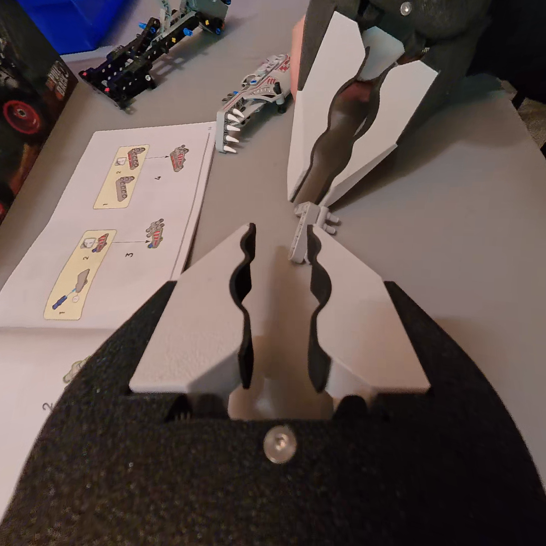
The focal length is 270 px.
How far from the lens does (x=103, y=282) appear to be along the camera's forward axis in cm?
19.2

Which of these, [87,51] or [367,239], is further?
[87,51]

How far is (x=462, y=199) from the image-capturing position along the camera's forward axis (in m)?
0.179

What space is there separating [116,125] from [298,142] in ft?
0.701

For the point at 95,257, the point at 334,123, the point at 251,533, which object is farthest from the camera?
the point at 334,123

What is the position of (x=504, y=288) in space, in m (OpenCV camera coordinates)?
(0.133, 0.008, 0.153)

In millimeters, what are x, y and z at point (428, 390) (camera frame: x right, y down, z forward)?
(36, 27, 64)

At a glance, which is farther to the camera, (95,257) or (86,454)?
(95,257)

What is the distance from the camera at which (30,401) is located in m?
0.145

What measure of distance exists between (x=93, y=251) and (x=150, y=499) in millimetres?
202

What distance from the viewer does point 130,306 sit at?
0.595ft

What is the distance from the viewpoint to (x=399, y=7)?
0.129m

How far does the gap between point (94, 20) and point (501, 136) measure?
45.8 centimetres

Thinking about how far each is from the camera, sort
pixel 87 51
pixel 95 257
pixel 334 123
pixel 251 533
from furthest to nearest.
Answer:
1. pixel 87 51
2. pixel 334 123
3. pixel 95 257
4. pixel 251 533

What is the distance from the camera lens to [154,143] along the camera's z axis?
248 mm

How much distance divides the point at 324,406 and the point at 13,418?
0.510ft

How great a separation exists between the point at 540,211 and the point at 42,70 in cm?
44.7

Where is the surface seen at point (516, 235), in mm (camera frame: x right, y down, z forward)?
(152, -24, 164)

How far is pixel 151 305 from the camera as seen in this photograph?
8.7cm

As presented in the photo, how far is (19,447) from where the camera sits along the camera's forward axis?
14.6cm

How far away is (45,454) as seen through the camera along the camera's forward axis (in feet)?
0.183

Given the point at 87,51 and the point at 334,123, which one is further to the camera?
the point at 87,51

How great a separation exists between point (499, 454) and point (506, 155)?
0.719ft
